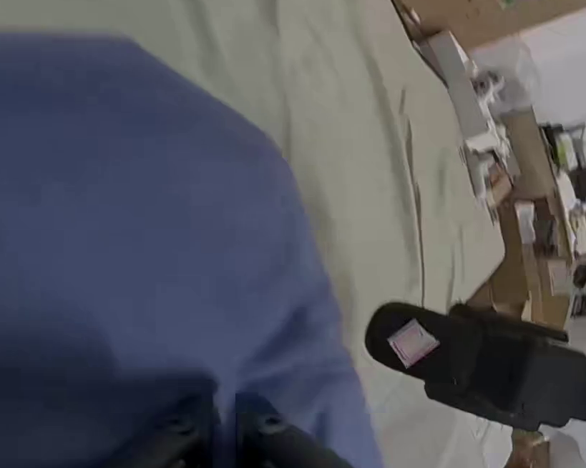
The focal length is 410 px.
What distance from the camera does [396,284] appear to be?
12.87 inches

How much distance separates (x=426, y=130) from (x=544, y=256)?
117.5cm

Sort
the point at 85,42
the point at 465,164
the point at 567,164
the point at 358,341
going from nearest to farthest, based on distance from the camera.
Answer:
the point at 85,42
the point at 358,341
the point at 465,164
the point at 567,164

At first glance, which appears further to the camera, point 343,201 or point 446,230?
point 446,230

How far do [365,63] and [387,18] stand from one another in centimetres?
25.4

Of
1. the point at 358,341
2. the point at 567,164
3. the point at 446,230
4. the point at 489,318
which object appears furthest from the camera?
the point at 567,164

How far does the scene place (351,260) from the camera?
0.887 feet

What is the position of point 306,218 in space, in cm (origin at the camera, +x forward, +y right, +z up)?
(23.4, 0.8, 0.9)

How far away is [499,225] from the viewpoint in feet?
3.462

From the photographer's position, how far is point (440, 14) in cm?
86.2

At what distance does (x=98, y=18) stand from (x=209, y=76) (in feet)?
0.214

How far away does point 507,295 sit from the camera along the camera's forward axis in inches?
45.28

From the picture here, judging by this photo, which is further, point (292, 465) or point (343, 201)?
point (343, 201)

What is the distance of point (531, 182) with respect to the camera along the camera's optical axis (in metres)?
1.560

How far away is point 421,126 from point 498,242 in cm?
56.9

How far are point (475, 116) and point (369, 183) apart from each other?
0.726m

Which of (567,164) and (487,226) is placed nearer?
(487,226)

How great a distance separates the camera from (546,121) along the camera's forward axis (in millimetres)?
2211

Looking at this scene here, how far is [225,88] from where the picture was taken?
20.3 centimetres

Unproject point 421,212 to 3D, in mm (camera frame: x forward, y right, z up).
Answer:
(427, 138, 23)

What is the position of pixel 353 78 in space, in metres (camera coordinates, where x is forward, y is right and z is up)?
(0.363, 0.060, 0.145)

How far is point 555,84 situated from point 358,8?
7.131 ft

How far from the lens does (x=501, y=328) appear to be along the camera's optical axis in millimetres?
185
